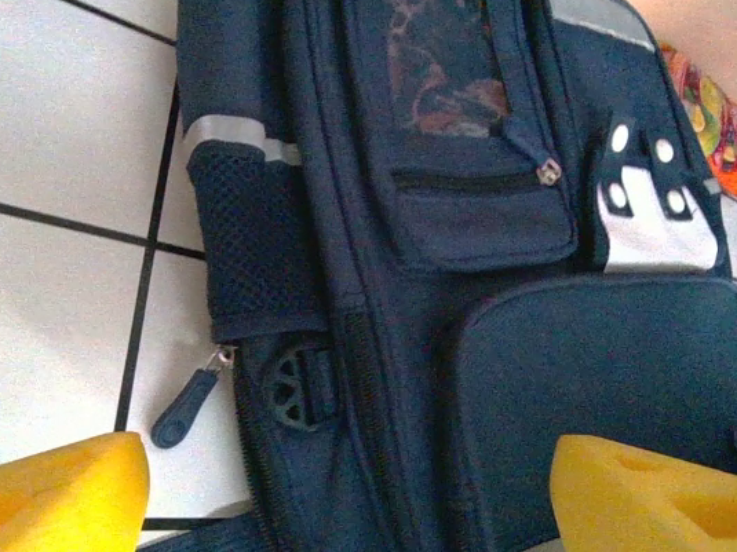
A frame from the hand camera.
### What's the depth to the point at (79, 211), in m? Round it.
0.20 metres

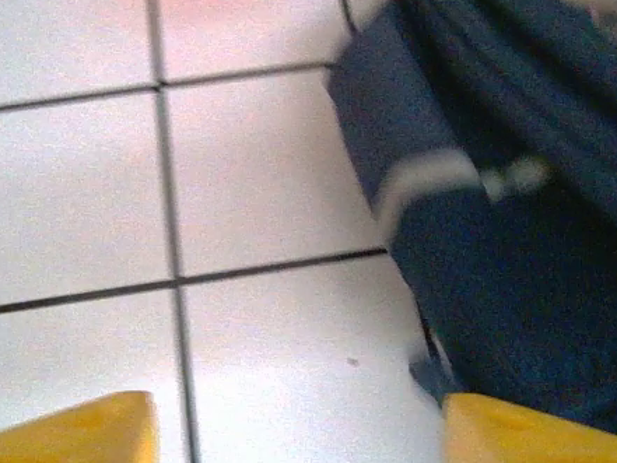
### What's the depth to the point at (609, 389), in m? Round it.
0.17 metres

